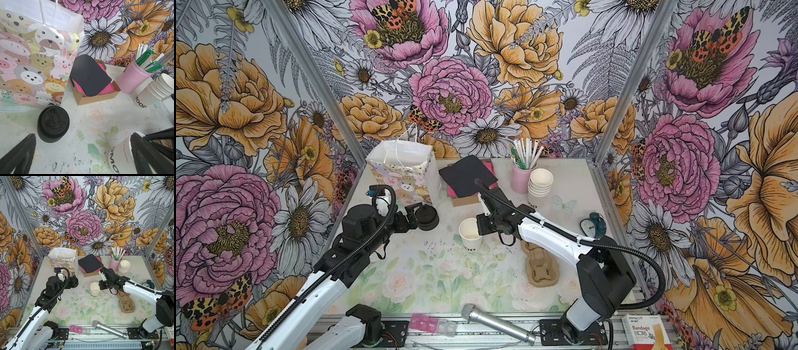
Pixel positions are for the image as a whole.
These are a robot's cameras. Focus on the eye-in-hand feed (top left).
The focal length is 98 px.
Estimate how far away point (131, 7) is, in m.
0.46
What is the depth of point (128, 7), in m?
0.45
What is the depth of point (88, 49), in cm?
58.1
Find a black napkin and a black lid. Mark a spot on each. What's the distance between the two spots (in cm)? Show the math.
Black napkin: pixel (89, 77), depth ≈ 43.2 cm
Black lid: pixel (53, 123), depth ≈ 25.9 cm
Gap across the image ≈ 16.6 cm
Depth gap = 43.2 − 25.9 = 17.3 cm
Straight-line distance = √(gap across the image² + depth gap²) = √(16.6² + 17.3²) = 24.0 cm
